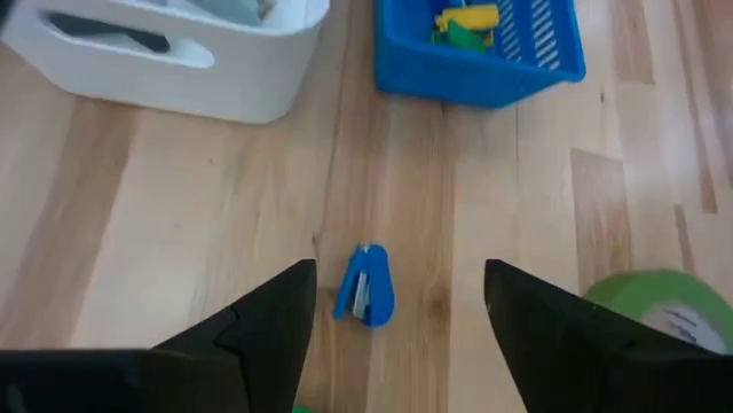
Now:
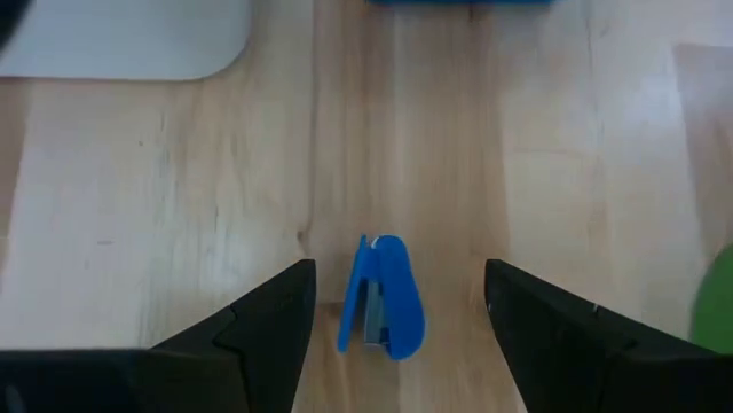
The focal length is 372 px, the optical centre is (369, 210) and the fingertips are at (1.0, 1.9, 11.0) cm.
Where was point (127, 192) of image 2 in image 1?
[198, 195]
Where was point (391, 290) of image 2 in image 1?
[375, 279]
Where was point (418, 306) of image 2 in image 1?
[391, 294]
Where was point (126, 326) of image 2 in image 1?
[184, 295]
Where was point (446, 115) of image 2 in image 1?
[419, 171]
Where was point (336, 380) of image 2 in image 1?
[327, 340]
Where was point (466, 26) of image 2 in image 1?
[440, 115]
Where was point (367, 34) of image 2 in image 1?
[372, 110]
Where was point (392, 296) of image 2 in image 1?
[376, 283]
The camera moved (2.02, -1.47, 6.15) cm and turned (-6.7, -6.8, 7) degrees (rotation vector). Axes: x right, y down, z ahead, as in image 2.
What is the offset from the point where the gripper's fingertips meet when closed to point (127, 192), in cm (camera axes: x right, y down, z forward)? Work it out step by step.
In image 1: (198, 195)
Lens distortion: small
With the camera's turn undone = (198, 195) rotated by (6.7, 6.8, -7) degrees = (245, 170)
Shift in x = 245 - 127 = 118 px
Pixels from centre = 245 - 369 = -124 px
Depth = (focal length · move right - pixels from centre · move ahead) / shift = (372 · 2.02 - (-124) · 6.15) / 118 = (751.44 - (-762.6)) / 118 = 1514.04 / 118 = 12.8 cm
Right of the camera = (x - centre x) · depth / focal length = (127 - 369) · 12.8 / 372 = -8.3 cm
Down from the camera = (y - centre y) · depth / focal length = (192 - 210) · 12.8 / 372 = -0.6 cm
Offset = (right, down, depth) - fingertips = (-8.3, -0.6, 12.8) - (1.0, 1.9, 11.0) = (-9.3, -2.5, 1.8) cm
Between the fingers? no
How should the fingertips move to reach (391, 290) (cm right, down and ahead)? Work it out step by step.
In image 1: (375, 279)
Lens distortion: small
With the camera's turn undone = (375, 279) rotated by (6.7, 6.8, -7) degrees = (425, 231)
Shift in y = 231 - 290 = -59 px
Pixels from centre = 231 - 210 = 21 px
Depth = (focal length · move down - pixels from centre · move ahead) / shift = (372 · (-1.47) - 21 · 6.15) / (-59) = (-546.84 - 129.15) / (-59) = -675.99 / (-59) = 11.5 cm
Right of the camera = (x - centre x) · depth / focal length = (391 - 369) · 11.5 / 372 = 0.7 cm
Down from the camera = (y - centre y) · depth / focal length = (290 - 210) · 11.5 / 372 = 2.5 cm
Offset = (right, down, depth) - fingertips = (0.7, 2.5, 11.5) - (1.0, 1.9, 11.0) = (-0.3, 0.6, 0.5) cm
Between the fingers? yes
